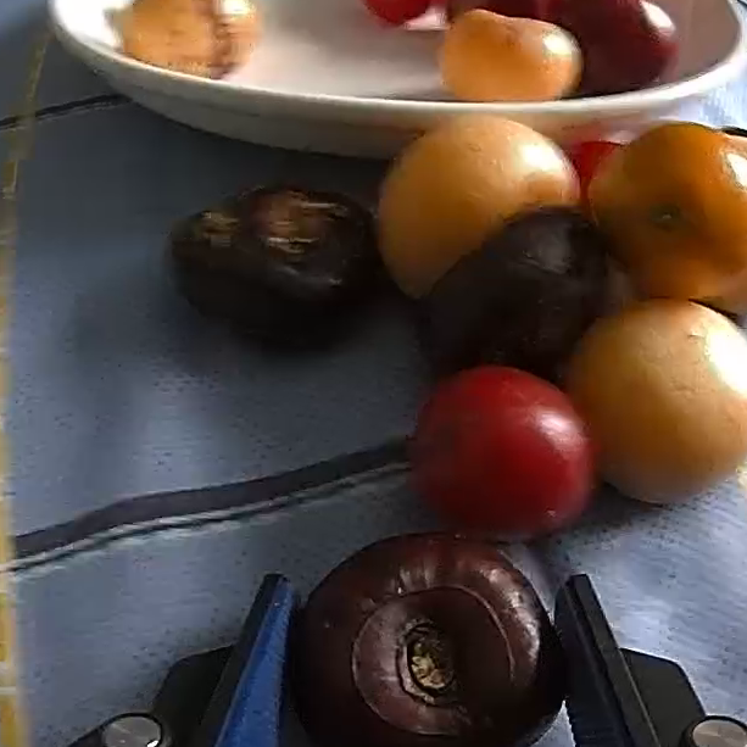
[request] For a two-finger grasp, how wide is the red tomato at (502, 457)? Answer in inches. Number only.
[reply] 1.3
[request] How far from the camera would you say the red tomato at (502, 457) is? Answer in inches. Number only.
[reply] 5.0
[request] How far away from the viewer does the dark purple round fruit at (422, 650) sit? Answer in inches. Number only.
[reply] 4.2
